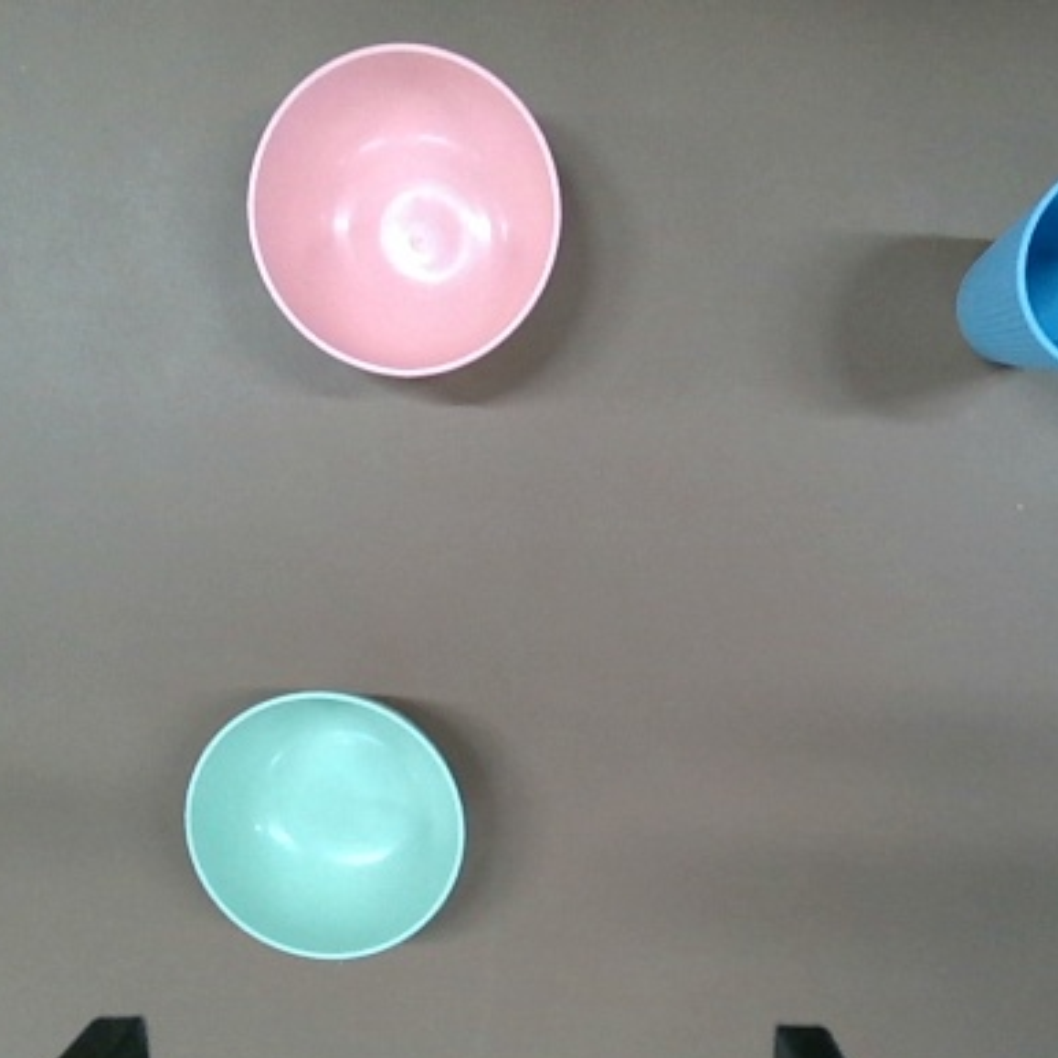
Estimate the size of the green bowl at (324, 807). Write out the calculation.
Real size: about 13.8 cm
Opposite edges: (187, 825), (464, 825)
Apparent size = 464 - 187 = 277 px
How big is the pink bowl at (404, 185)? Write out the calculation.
Real size: about 13.4 cm
Opposite edges: (290, 95), (517, 322)
Apparent size = sqrt((517 - 290)^2 + (322 - 95)^2) = 321 px
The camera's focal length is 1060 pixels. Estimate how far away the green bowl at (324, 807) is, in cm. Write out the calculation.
Distance from the camera = focal length * real size / apparent size = 1060 * 13.8 / 277 = 52.8 cm
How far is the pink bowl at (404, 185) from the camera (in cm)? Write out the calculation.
Distance from the camera = focal length * real size / apparent size = 1060 * 13.4 / 321 = 44.2 cm
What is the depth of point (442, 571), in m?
0.54
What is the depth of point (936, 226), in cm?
49.8
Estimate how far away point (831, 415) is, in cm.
51.5
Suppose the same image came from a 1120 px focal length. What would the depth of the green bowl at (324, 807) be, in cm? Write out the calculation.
Distance from the camera = focal length * real size / apparent size = 1120 * 13.8 / 277 = 55.8 cm
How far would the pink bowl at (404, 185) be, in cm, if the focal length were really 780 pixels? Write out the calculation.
Distance from the camera = focal length * real size / apparent size = 780 * 13.4 / 321 = 32.6 cm
